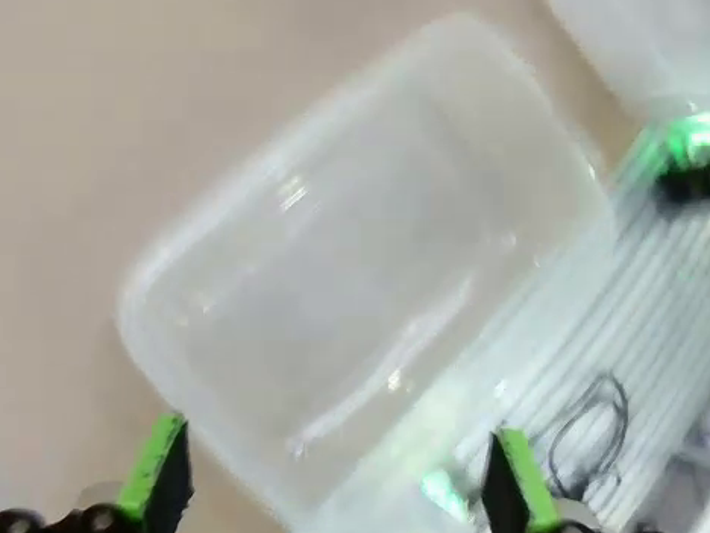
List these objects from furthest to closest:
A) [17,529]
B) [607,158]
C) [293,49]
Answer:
1. [607,158]
2. [293,49]
3. [17,529]

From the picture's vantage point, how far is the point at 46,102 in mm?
362

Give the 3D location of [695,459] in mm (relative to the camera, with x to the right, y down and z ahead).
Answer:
(553, 296, 727)

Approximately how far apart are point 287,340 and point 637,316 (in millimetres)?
561

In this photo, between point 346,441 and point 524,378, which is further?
point 524,378

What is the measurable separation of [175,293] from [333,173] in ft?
0.50

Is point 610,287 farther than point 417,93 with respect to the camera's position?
Yes

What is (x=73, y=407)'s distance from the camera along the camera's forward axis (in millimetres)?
356

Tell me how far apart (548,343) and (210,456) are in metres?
0.46

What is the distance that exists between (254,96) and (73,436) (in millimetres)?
295

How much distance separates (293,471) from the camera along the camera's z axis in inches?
15.98

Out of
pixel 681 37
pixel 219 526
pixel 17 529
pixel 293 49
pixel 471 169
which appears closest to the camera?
pixel 17 529

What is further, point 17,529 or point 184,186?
point 184,186

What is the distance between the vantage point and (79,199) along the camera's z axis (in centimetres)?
36.7

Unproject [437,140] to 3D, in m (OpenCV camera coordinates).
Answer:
(0.072, -0.109, 0.464)

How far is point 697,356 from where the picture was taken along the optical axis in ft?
2.53

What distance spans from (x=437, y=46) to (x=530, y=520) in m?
0.45

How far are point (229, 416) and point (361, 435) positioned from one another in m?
0.11

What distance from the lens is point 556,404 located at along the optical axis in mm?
664

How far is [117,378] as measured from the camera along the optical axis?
0.37m

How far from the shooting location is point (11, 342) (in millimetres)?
344

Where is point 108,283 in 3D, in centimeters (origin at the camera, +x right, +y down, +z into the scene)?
(-17.8, 1.1, 37.1)

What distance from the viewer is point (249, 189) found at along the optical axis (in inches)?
16.10
